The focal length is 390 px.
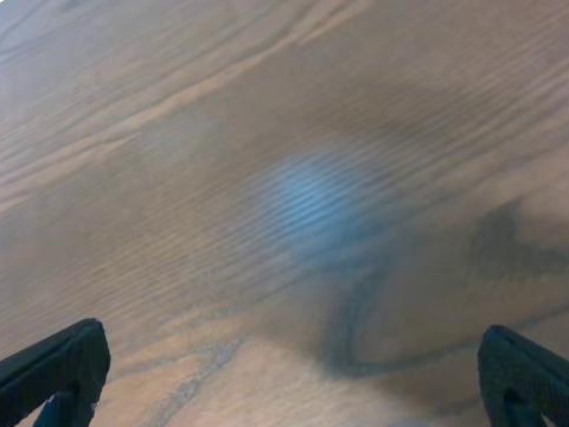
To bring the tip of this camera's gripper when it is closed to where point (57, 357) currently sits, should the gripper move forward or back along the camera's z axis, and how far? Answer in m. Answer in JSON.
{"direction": "back", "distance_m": 0.018}

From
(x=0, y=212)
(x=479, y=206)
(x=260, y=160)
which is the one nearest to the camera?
(x=479, y=206)

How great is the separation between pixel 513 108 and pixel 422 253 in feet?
0.325

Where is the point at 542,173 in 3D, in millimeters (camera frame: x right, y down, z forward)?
(130, -20, 191)

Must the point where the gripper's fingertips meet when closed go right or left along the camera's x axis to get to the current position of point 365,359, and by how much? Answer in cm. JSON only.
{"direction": "right", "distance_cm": 3.7}

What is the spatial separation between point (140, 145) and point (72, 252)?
90mm

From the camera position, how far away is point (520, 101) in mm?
211

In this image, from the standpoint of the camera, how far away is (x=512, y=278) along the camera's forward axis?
0.175 m

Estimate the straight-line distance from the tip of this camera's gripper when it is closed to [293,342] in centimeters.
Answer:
10.5

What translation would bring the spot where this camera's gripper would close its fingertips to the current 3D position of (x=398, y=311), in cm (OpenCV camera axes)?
(5.4, 1.3, 9.0)

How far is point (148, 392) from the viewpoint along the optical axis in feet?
0.681

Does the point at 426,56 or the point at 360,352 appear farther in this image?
the point at 426,56

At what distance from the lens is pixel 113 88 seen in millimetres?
334

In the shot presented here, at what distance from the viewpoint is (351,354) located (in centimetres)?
18.4

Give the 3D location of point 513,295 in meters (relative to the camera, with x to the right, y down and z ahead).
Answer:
(0.104, 0.037, 0.172)

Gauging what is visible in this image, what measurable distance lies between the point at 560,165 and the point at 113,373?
264 mm

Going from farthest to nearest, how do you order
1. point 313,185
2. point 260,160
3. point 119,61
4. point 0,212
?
point 119,61
point 0,212
point 260,160
point 313,185

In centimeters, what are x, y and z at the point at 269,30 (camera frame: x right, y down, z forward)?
(-1.2, -14.5, 30.3)

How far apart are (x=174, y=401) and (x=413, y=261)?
5.63 inches

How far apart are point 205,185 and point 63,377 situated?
185 millimetres

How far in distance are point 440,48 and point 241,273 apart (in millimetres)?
189

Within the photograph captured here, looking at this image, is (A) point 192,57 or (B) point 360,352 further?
(A) point 192,57

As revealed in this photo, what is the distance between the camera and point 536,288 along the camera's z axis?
171 mm

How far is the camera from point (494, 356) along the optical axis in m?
0.088

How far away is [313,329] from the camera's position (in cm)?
19.4

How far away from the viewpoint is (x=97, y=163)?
299 millimetres

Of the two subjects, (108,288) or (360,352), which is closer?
(360,352)
